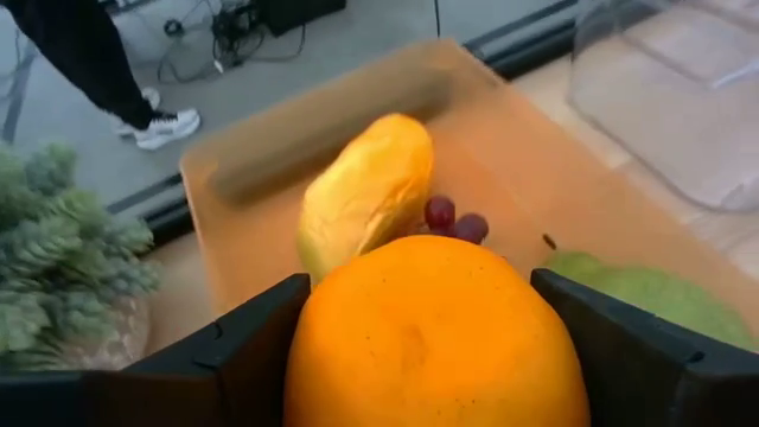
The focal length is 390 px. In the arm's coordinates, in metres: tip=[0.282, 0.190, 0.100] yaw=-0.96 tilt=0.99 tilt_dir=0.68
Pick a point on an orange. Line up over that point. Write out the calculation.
Orange: pixel (433, 338)
Going straight down, the gripper lands at: (418, 284)
Gap right in the picture ≈ 0.003 m
Gap up in the picture ≈ -0.024 m
Picture right, in the arm's axes = (cos(yaw), sin(yaw)) = (cos(-0.96), sin(-0.96)) = (0.574, -0.819)
Picture up, in the arm's axes = (-sin(yaw), cos(yaw)) = (0.819, 0.574)
Move = gap right × picture right + gap up × picture up = 0.003 × (0.574, -0.819) + (-0.024) × (0.819, 0.574) = (-0.018, -0.016) m
New position = tip + move = (0.282, 0.190) + (-0.018, -0.016) = (0.264, 0.174) m
Length of the move = √((-0.018)² + (-0.016)²) = 0.024 m
Lined up before the move (within 0.02 m)? 0.024 ≥ 0.02, so no
